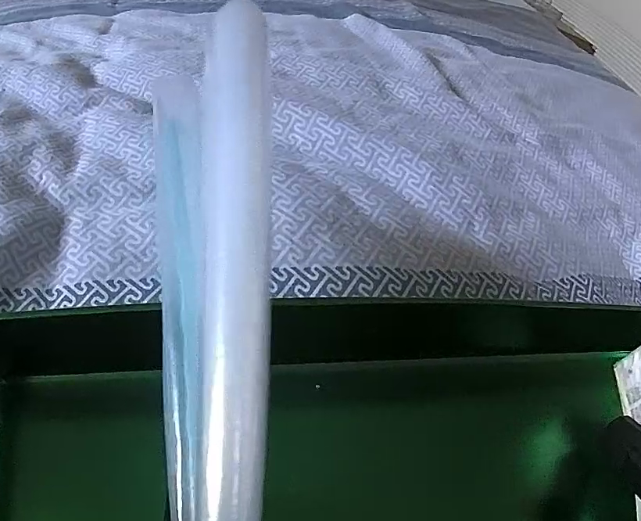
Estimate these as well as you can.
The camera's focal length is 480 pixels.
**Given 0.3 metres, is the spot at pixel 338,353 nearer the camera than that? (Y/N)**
Y.

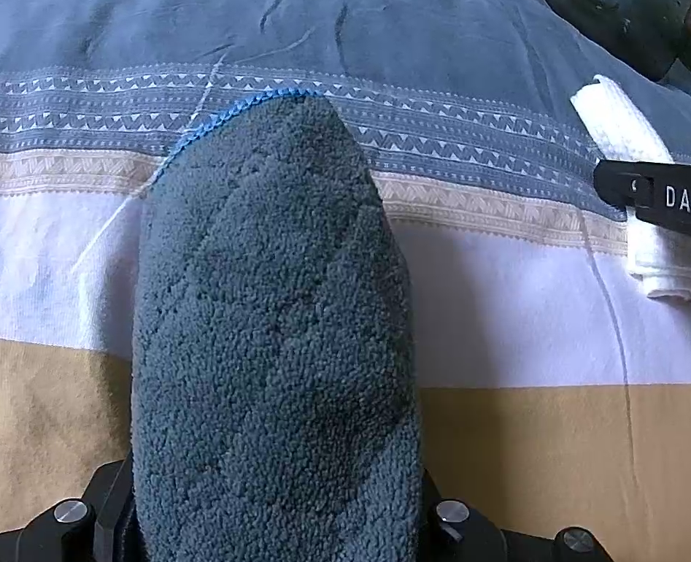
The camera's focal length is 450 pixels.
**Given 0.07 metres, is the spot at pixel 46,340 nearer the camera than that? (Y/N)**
N.

